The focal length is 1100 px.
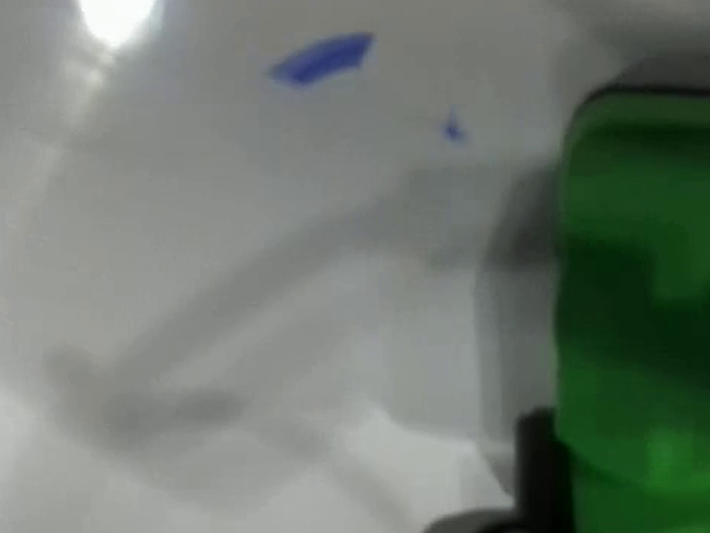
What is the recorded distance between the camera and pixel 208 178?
0.527ft

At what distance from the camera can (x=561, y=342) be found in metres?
0.14

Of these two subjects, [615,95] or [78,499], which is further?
[78,499]

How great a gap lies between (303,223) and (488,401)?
3.9cm

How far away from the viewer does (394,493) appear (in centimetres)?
17.6

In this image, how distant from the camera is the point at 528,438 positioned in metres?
0.15

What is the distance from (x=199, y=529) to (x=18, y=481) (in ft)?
0.10

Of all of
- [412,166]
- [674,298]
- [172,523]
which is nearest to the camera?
[674,298]

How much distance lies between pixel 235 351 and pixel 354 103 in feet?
0.14

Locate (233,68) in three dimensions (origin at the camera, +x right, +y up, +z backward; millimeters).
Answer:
(-15, 26, -154)

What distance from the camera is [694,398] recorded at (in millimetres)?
138

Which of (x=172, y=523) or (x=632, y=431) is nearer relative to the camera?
(x=632, y=431)

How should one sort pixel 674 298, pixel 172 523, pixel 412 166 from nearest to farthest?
pixel 674 298 → pixel 412 166 → pixel 172 523

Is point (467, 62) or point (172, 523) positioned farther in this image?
point (172, 523)

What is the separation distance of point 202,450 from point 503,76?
76mm

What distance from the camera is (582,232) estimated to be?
0.14 metres

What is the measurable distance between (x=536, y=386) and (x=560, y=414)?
0.02 meters

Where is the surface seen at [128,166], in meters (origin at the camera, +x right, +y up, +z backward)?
(-0.030, 0.013, -0.161)

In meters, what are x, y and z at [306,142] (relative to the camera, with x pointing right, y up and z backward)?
(-0.006, 0.017, -0.156)

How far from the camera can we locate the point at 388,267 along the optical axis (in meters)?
0.16

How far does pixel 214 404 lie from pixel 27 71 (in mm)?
54

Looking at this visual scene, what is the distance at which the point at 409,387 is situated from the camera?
0.554ft

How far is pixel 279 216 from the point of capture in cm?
16.1
